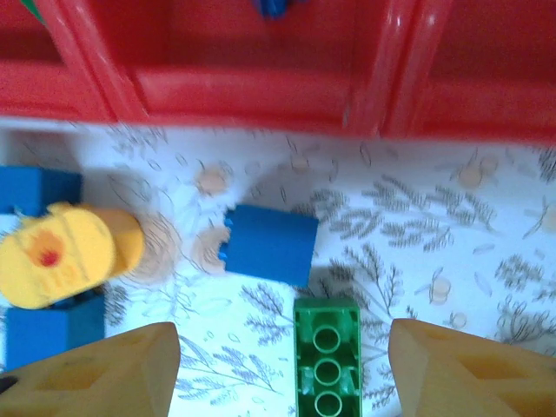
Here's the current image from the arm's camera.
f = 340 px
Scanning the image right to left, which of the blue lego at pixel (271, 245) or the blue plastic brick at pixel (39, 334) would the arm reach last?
The blue plastic brick

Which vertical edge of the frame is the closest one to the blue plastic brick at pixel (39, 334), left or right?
Left

